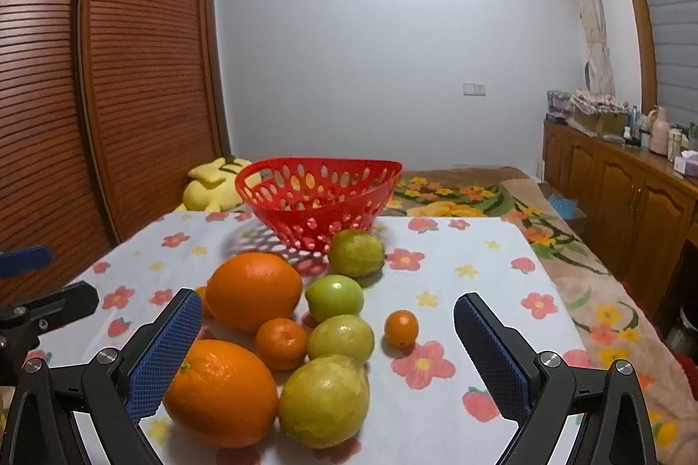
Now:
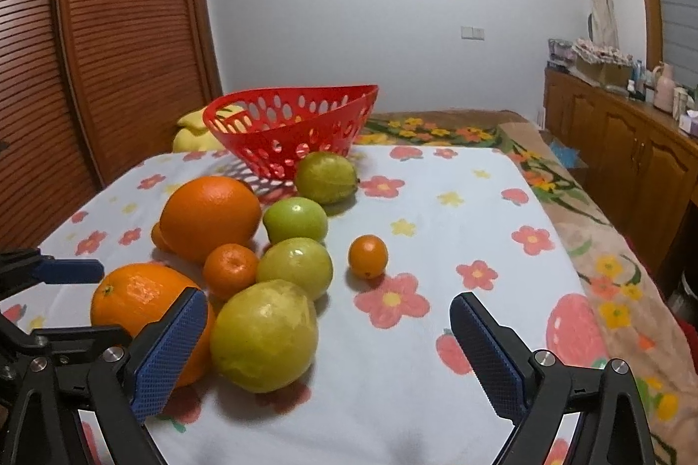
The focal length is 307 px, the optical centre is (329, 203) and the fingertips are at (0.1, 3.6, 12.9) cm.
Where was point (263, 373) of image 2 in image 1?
[329, 433]
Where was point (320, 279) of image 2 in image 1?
[365, 350]
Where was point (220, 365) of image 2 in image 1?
[292, 428]
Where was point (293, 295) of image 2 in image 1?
[353, 368]
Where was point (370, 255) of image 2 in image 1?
[405, 328]
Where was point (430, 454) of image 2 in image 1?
out of view
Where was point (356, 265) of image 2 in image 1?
[393, 337]
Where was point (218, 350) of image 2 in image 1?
[291, 415]
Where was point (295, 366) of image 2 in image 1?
[353, 426]
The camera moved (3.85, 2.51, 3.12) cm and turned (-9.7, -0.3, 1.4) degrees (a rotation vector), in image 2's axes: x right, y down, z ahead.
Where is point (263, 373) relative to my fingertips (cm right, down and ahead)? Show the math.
Same point in image 1: (329, 433)
Lens distortion: too large to triangulate
Depth by eye ~ 13.6 cm
Right of the camera ~ -3.4 cm
Down from the camera ~ 8.7 cm
From the fingertips = (right, down, depth) - fingertips = (-3.4, 8.7, 13.6) - (0.1, 3.6, 12.9) = (-3.5, 5.1, 0.7) cm
Is that point where the fingertips would close? no
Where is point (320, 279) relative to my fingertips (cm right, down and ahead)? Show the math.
Same point in image 1: (365, 350)
Lens distortion: too large to triangulate
Depth by eye ~ 20.4 cm
Right of the camera = (x - centre x) * depth / focal length = (320 - 329) * 20.4 / 307 = -0.6 cm
Down from the camera = (y - centre y) * depth / focal length = (279 - 203) * 20.4 / 307 = 5.1 cm
From the fingertips = (right, down, depth) - fingertips = (-0.6, 5.1, 20.4) - (0.1, 3.6, 12.9) = (-0.7, 1.5, 7.5) cm
Is that point where the fingertips would close? no
